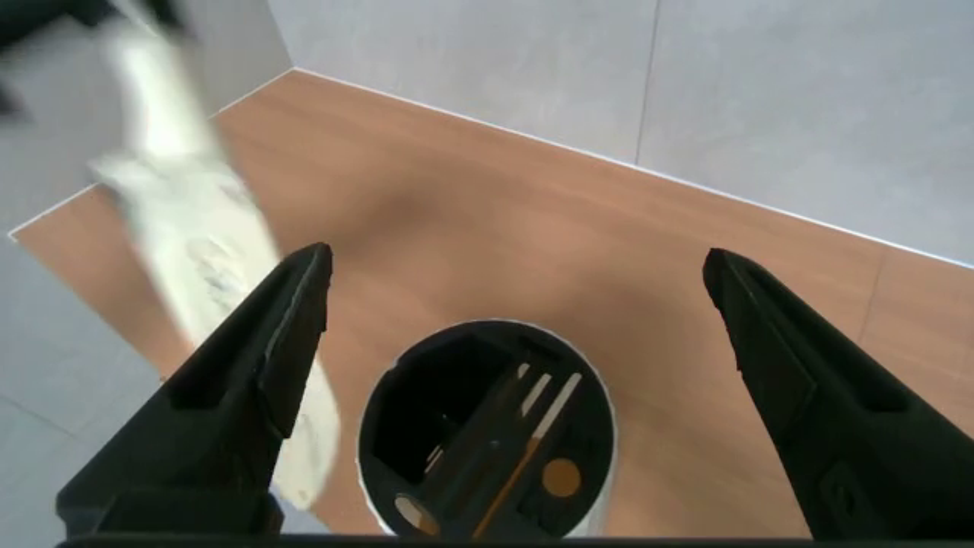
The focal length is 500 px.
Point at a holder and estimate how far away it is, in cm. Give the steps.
Position in the image: (487, 442)
Endpoints: (362, 430), (614, 430)
Size in the image = 614 - 362 = 252 px
Actual size ~ 13.9 cm
Depth = focal length * actual size / size in the image = 500 * 13.9 / 252 = 27.6 cm
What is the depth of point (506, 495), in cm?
25.1
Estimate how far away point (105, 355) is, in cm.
97.3
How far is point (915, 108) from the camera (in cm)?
48.2
